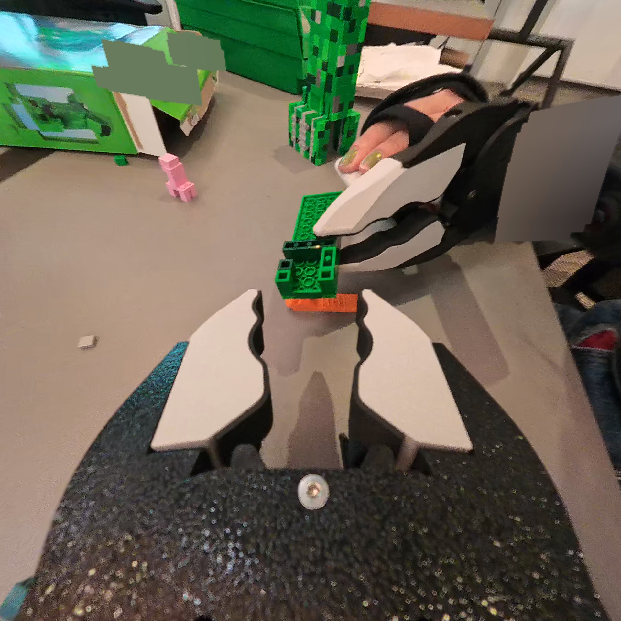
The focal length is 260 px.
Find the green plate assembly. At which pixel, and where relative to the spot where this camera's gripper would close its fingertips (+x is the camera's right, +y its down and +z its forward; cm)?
(311, 255), offset (0.0, -2.3, 0.9)

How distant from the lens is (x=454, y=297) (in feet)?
0.77

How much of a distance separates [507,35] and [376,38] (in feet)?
7.66

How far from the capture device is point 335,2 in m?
0.24

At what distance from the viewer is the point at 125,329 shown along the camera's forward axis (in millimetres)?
192

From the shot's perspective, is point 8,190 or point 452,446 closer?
point 452,446

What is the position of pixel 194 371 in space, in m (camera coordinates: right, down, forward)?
(-0.036, 0.019, 0.080)

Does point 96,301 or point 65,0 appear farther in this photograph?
point 65,0

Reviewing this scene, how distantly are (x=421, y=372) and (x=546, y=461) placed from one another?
0.523 feet

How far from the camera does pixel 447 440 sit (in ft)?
0.20

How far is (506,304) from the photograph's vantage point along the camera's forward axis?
234 mm

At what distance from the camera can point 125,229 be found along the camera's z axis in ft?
0.82

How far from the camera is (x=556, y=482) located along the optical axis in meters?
0.16

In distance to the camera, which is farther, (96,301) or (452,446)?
(96,301)

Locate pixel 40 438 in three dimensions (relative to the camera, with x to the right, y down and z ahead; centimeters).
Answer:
(-15.5, 7.4, 15.0)

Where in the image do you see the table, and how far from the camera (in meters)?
[117, 286], 0.214 meters

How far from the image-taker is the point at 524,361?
0.20 metres

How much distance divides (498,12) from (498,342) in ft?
13.25

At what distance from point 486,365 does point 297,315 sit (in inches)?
5.91
